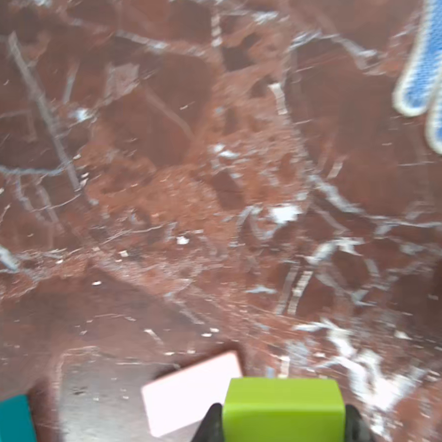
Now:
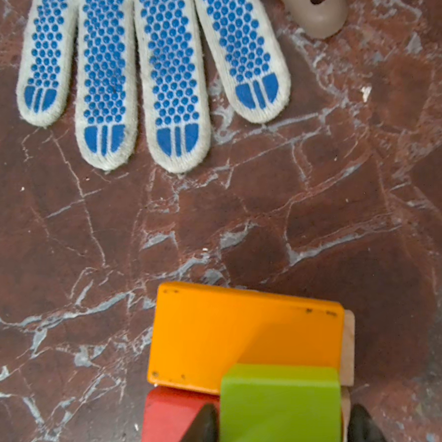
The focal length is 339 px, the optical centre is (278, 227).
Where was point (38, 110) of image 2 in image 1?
[408, 106]
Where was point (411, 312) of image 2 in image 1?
out of view
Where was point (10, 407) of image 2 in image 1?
[358, 261]
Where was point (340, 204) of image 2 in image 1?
out of view
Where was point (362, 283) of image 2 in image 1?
out of view
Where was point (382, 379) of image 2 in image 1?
out of view
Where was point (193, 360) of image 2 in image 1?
out of view
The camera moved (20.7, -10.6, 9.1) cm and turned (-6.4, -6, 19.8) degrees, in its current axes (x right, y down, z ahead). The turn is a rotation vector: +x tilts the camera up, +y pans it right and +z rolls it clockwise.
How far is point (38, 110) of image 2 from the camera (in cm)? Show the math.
In image 1: (408, 106)
Lens distortion: small, but non-square pixels can throw off triangulation
Depth by eye ≈ 16.0 cm
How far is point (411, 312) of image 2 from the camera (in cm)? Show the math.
In image 1: out of view, so can't triangulate
Depth by eye ≈ 13.9 cm
